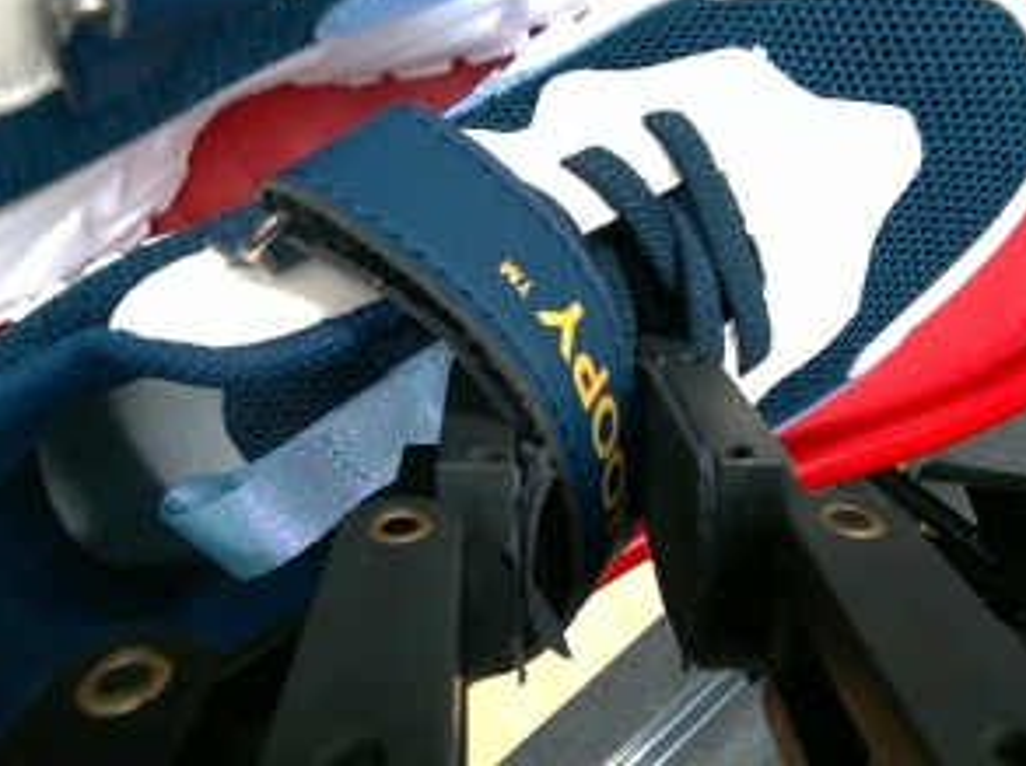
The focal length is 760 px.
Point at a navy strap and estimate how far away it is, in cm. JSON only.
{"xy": [404, 204], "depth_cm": 8.5}
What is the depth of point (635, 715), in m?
1.264
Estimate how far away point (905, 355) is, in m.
0.185
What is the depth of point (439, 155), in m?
0.090
